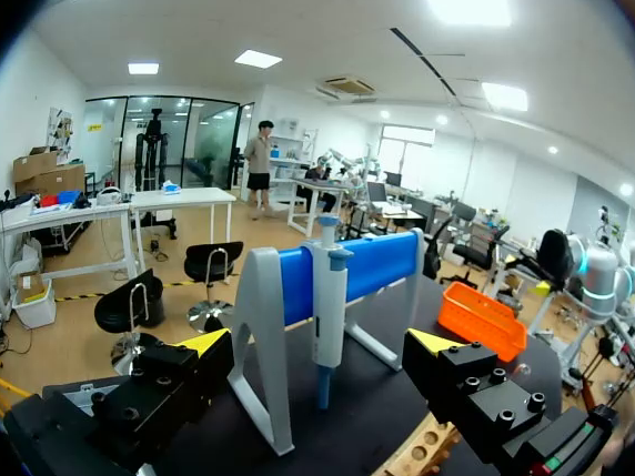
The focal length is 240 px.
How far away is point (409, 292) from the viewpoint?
1.246ft

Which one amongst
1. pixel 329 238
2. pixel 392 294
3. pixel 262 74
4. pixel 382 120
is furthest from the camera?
pixel 382 120

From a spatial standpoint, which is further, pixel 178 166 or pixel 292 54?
pixel 178 166

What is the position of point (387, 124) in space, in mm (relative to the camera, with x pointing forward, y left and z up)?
(5734, -1920, 3113)

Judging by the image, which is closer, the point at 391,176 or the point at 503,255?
the point at 503,255

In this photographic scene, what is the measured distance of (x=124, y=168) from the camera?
3807 millimetres

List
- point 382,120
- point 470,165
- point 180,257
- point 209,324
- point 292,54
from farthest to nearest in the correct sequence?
1. point 382,120
2. point 470,165
3. point 292,54
4. point 180,257
5. point 209,324

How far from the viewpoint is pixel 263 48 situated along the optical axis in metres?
2.406

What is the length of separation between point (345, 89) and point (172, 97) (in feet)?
12.538

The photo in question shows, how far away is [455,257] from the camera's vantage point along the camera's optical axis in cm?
330.5

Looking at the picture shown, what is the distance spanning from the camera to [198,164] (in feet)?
16.313

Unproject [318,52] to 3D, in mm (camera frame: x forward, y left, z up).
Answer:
(2465, -9, 2515)

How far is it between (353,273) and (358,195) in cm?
274.6

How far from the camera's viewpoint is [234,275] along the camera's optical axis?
206.2 cm

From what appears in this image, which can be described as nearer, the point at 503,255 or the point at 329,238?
the point at 329,238

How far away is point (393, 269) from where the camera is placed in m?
0.312

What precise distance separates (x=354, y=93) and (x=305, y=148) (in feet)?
5.282

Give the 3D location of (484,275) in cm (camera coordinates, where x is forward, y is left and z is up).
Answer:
(297.3, -260.1, -56.2)

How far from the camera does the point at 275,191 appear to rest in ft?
15.691

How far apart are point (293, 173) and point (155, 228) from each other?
9.997 feet

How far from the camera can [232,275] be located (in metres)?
2.051

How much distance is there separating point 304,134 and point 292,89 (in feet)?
3.523

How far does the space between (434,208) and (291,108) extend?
362.1cm
